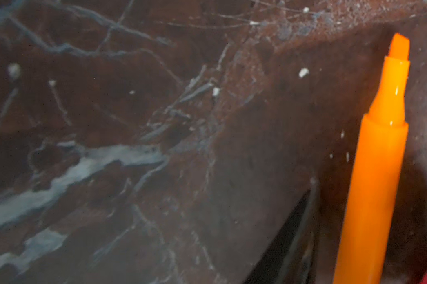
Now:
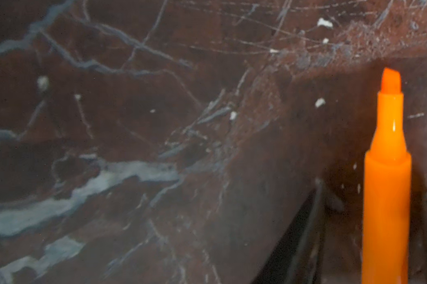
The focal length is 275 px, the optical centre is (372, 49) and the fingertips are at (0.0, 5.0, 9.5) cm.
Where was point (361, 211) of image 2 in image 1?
[352, 180]
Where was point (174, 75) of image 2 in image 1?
[153, 53]
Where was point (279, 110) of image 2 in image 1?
[263, 83]
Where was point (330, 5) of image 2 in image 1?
out of view
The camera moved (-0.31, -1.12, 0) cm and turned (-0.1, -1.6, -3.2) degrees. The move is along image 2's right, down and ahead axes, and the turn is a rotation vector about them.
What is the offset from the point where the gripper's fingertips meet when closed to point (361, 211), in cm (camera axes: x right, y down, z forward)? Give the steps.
Match in image 1: (352, 180)
Lens distortion: small
Without the rotation = (352, 180) rotated by (0.1, 1.6, 3.2) degrees = (352, 178)
Shift in y = 178 - 211 = -33 px
Pixels from centre = 178 - 49 = 129 px
Depth = (focal length × move down - pixels from centre × move ahead) / shift = (275 × (-1.12) - 129 × 0) / (-33) = (-308 - 0) / (-33) = -308 / (-33) = 9.3 cm
Right of the camera ≈ -0.4 cm
Down from the camera ≈ 5.2 cm
Offset = (right, down, depth) - fingertips = (-0.4, 5.2, 9.3) - (0.0, 5.0, 9.5) = (-0.4, 0.2, -0.2) cm
Would the fingertips close on that exact spot? yes
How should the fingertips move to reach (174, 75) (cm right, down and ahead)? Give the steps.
Match in image 1: (153, 53)
Lens distortion: small
Without the rotation = (153, 53) rotated by (0.1, 1.6, 3.2) degrees = (165, 41)
Shift in y = 41 - 75 = -34 px
Pixels from centre = 41 - 49 = -8 px
Depth = (focal length × move down - pixels from centre × move ahead) / shift = (275 × (-1.12) - (-8) × 0) / (-34) = (-308 - 0) / (-34) = -308 / (-34) = 9.1 cm
Right of the camera = (x - centre x) × depth / focal length = (174 - 372) × 9.1 / 275 = -6.6 cm
Down from the camera = (y - centre y) × depth / focal length = (75 - 49) × 9.1 / 275 = 0.9 cm
Offset = (right, down, depth) - fingertips = (-6.6, 0.9, 9.1) - (0.0, 5.0, 9.5) = (-6.6, -4.1, -0.4) cm
Would the fingertips close on that exact spot? no
